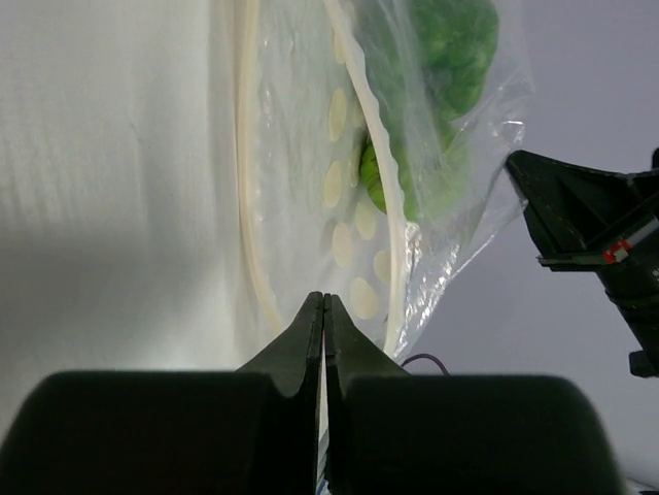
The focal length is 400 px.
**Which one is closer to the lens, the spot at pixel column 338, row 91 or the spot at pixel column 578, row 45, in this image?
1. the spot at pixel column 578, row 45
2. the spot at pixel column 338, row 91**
2

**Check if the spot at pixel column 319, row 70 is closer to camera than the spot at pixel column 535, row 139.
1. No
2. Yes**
2

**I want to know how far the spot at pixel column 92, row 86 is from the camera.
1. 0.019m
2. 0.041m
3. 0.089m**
3

